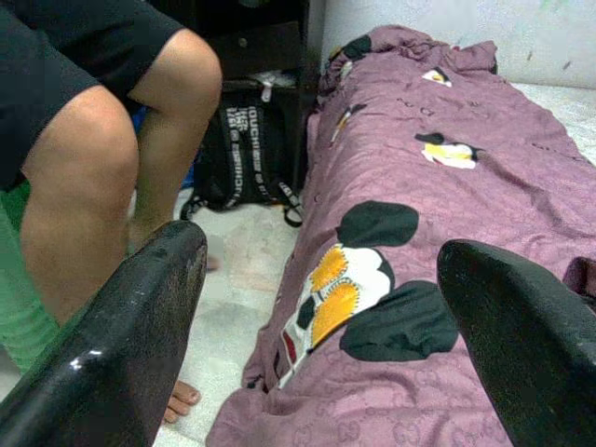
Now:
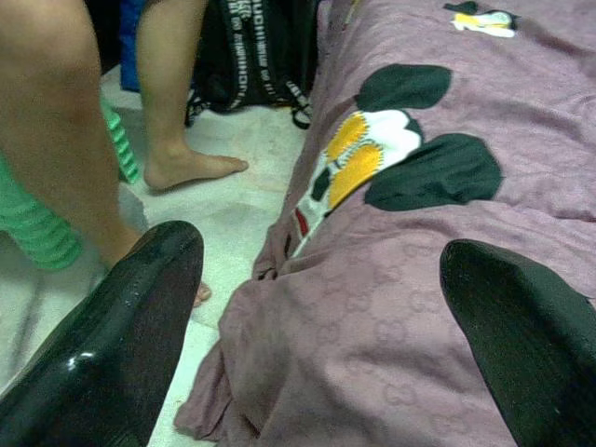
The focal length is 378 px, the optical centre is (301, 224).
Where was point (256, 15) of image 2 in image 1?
[252, 128]
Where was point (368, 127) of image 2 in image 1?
[347, 263]
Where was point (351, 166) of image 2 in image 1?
[332, 301]
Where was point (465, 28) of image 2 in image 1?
[433, 159]
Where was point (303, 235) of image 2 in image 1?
[291, 360]
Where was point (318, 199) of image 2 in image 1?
[304, 328]
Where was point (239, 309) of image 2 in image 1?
[228, 425]
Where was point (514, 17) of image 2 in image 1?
[475, 149]
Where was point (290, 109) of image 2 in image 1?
[282, 207]
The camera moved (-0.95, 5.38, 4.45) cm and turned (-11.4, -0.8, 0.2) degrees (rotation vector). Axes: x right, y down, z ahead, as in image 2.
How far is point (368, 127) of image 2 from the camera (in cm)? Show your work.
Same point in image 1: (347, 263)
Lens distortion: small
With the camera's turn undone = (347, 263) rotated by (11.4, 0.8, -0.2) degrees = (352, 187)
Parallax in y = 187 - 127 = 60 px
Pixels from centre = 187 - 224 = -37 px
Depth = (focal length × move down - pixels from centre × move ahead) / parallax = (378 × 5.38 - (-37) × 4.45) / 60 = (2033.64 - (-164.65)) / 60 = 2198.29 / 60 = 36.6 cm
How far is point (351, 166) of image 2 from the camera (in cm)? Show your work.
Same point in image 1: (332, 301)
Lens distortion: small
With the camera's turn undone = (332, 301) rotated by (11.4, 0.8, -0.2) degrees = (337, 225)
Parallax in y = 225 - 166 = 59 px
Pixels from centre = 225 - 224 = 1 px
Depth = (focal length × move down - pixels from centre × move ahead) / parallax = (378 × 5.38 - 1 × 4.45) / 59 = (2033.64 - 4.45) / 59 = 2029.19 / 59 = 34.4 cm
